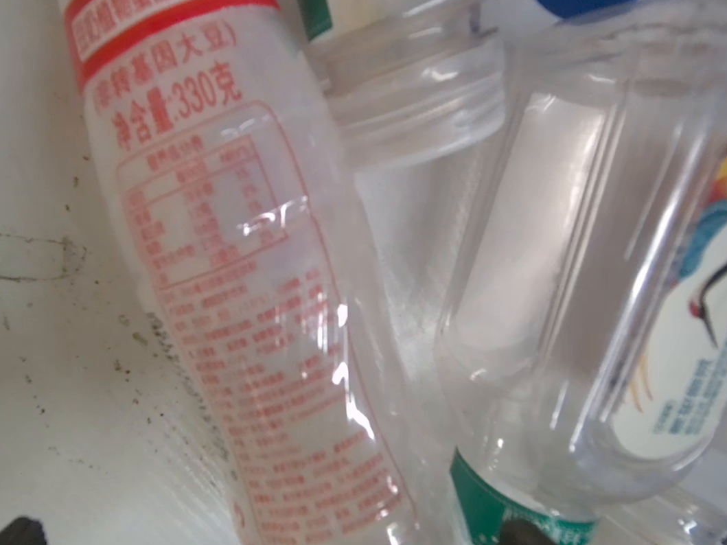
From this vantage point, how far off is the point at (80, 259), in mm? Just the number. 116
Is the camera closer to the point at (310, 306) than to the point at (572, 10)? (yes/no) yes
From the camera's point of view, is the point at (323, 257) or the point at (612, 56) farther away? point at (612, 56)
Depth estimate for the point at (551, 347), please. (Unit: mm) Just the number. 117
At what distance from the camera does the point at (628, 295) appear, in mm? Just the number. 109
